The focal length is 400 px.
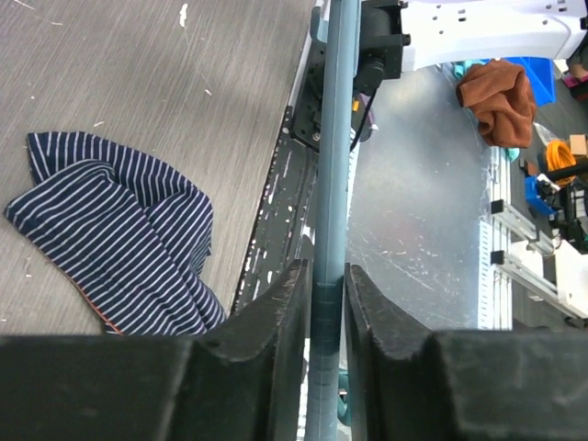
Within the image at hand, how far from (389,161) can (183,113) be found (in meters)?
0.33

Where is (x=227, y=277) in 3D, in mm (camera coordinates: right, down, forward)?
(-68, 59, 420)

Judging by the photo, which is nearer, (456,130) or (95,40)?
(95,40)

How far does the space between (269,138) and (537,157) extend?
136.59 inches

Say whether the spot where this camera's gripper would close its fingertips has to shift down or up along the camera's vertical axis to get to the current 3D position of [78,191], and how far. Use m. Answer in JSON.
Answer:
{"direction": "up", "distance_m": 0.041}

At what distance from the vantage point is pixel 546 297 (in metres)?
0.85

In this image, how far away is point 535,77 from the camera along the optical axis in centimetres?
88.1

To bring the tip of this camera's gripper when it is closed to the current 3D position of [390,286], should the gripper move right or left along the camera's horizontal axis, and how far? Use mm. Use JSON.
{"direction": "right", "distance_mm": 129}

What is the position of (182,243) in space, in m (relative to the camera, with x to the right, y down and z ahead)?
(-0.094, 0.019, 0.350)

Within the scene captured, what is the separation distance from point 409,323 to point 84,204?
0.31 m

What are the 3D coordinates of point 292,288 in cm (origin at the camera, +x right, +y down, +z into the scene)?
(0.0, 1.9, 11.0)

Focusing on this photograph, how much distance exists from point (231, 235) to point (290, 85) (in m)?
0.23

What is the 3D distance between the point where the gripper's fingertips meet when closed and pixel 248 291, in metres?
0.29

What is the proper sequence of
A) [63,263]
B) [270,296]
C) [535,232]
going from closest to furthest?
[270,296]
[63,263]
[535,232]

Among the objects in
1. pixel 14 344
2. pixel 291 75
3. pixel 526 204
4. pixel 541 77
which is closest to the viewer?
pixel 14 344

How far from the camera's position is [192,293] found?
0.36 m

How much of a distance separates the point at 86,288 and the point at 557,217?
375.3cm

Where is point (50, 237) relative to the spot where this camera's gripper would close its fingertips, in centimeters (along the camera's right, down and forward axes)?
(-19.7, -0.6, 17.2)

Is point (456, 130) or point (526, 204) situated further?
point (526, 204)

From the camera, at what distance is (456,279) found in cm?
66.3

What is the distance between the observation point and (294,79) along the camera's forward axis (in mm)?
539

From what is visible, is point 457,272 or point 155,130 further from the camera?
point 457,272

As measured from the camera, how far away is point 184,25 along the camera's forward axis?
45.4 cm

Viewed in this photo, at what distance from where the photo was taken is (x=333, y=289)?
0.13 meters

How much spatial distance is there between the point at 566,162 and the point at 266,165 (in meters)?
3.65

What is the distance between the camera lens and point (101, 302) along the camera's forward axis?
331 mm

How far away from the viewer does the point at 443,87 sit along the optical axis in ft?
2.55
